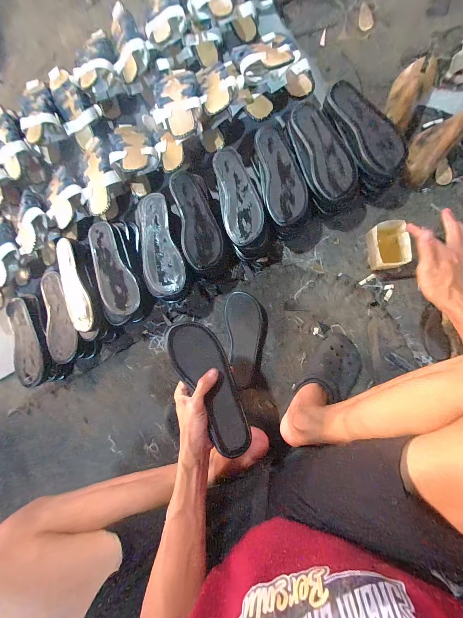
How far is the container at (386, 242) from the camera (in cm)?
54.8
